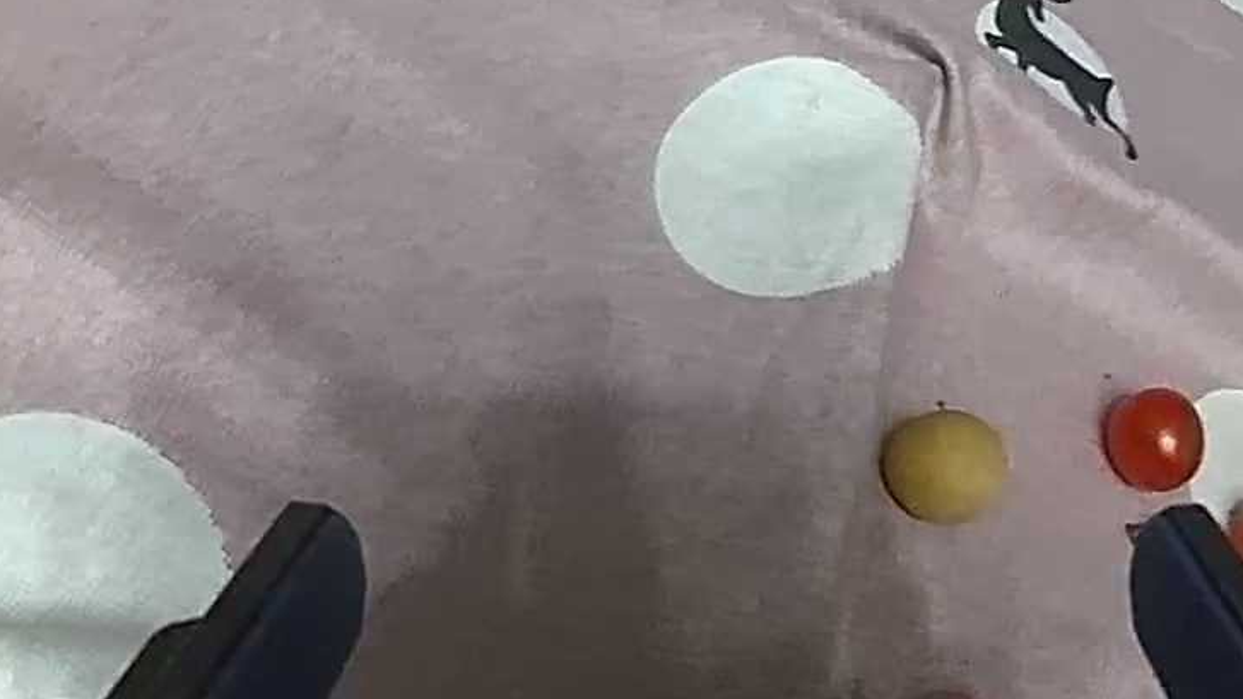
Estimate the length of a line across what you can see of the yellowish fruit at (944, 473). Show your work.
Actual size ≈ 2.5 cm
Endpoints: (944, 409), (944, 522)
Size in the image = 522 − 409 = 113 px
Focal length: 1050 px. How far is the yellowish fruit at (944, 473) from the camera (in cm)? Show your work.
Distance from the camera = focal length × actual size / size in the image = 1050 × 2.5 / 113 = 23.2 cm
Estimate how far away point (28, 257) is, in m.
0.161
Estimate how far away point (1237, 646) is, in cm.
8.5
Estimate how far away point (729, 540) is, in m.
0.185
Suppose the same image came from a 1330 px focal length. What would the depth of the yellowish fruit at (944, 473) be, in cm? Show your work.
Distance from the camera = focal length × actual size / size in the image = 1330 × 2.5 / 113 = 29.4 cm
